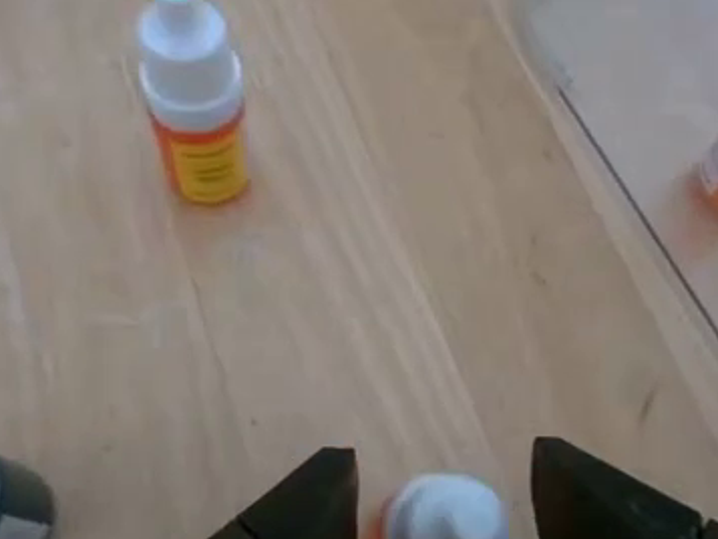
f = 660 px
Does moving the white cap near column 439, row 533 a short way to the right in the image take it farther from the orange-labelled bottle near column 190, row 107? Yes.
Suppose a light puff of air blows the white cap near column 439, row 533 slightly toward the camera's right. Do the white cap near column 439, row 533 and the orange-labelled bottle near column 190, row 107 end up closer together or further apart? Further apart.
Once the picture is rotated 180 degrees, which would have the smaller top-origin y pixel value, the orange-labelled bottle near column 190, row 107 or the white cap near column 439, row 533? The white cap.
